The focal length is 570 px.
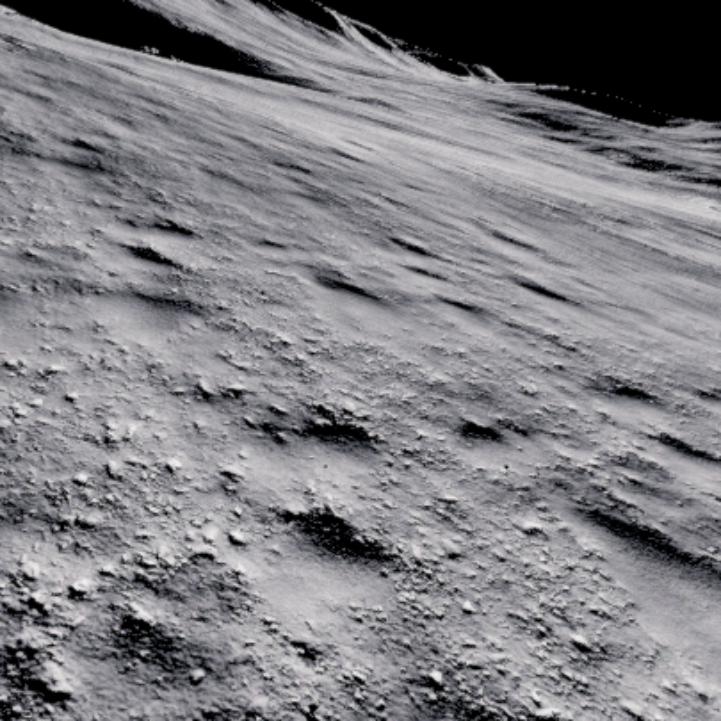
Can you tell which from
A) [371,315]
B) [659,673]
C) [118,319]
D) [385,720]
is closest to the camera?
[385,720]

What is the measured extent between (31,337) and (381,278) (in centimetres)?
472

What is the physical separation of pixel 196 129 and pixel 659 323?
10.1 m

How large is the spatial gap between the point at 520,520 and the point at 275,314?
9.89 ft

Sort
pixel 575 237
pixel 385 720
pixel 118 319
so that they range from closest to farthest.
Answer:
1. pixel 385 720
2. pixel 118 319
3. pixel 575 237

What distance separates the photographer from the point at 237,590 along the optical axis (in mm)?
2870

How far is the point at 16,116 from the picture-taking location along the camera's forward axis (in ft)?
29.1

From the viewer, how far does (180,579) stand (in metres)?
2.81

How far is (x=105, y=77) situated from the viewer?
1443 centimetres

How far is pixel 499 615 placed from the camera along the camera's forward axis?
329cm

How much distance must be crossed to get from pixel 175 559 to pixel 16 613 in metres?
0.74

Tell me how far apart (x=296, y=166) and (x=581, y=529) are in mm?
10147

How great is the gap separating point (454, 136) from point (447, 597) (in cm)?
7180

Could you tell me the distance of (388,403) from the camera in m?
4.93

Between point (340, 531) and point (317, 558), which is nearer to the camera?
point (317, 558)

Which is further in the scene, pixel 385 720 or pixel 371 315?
pixel 371 315

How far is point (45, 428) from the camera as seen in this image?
3.35 metres

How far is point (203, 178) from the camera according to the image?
9.24 metres

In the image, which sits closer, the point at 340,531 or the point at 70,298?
the point at 340,531

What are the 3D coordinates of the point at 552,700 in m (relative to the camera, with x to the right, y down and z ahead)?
(0.90, 1.62, 2.94)

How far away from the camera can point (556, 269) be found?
1141 centimetres

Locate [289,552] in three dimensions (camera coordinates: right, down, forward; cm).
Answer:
(-41, 105, 319)

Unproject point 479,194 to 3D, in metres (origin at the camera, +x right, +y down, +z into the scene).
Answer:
(3.32, -4.77, 16.40)
